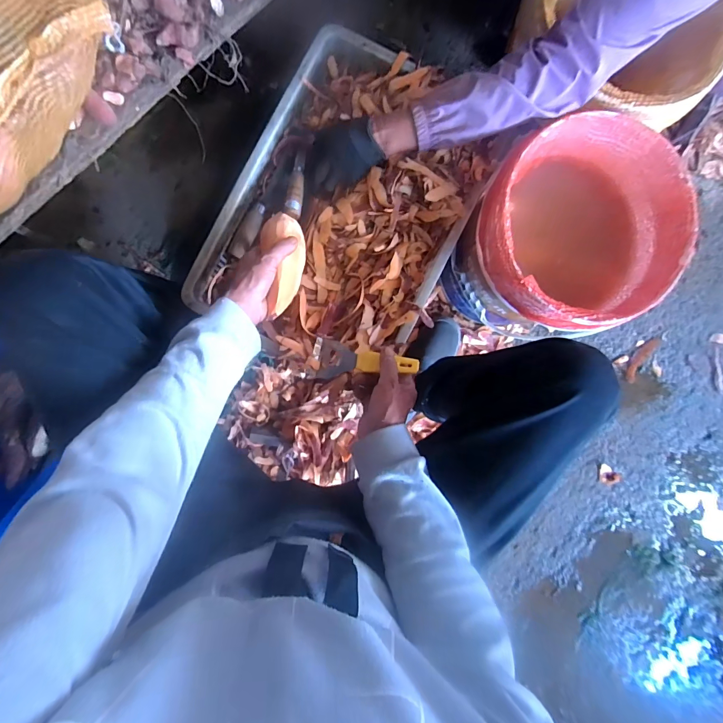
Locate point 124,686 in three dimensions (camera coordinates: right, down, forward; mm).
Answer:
(-128, 176, 203)

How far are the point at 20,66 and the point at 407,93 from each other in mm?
504

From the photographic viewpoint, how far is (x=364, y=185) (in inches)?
24.45

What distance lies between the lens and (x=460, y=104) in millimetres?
533

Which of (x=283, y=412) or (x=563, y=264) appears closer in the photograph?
(x=563, y=264)

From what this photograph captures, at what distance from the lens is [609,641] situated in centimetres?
96.5

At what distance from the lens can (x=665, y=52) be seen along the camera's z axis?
64.5cm

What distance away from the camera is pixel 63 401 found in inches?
13.77

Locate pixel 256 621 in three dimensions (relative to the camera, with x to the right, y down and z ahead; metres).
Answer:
(-0.077, 0.189, 0.273)

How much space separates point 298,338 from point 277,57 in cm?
74.4

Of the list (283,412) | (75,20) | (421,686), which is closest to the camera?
(421,686)

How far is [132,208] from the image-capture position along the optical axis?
0.86 meters

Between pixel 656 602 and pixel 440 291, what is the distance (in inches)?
38.62

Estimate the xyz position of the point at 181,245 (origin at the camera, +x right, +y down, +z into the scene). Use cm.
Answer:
(-42.7, -27.5, 88.7)

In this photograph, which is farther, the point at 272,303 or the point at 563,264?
the point at 563,264

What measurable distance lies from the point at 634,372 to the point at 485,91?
800 millimetres

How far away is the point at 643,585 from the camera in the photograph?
0.96 meters

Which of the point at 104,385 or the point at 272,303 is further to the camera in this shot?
the point at 272,303

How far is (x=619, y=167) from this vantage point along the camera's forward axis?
615 millimetres

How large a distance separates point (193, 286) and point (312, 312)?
0.634 ft

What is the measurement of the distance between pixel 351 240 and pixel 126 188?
57.7 centimetres

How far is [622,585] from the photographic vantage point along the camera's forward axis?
0.97 metres

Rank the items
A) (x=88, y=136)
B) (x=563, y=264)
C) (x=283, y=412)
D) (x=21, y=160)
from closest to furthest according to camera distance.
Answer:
(x=21, y=160)
(x=88, y=136)
(x=563, y=264)
(x=283, y=412)
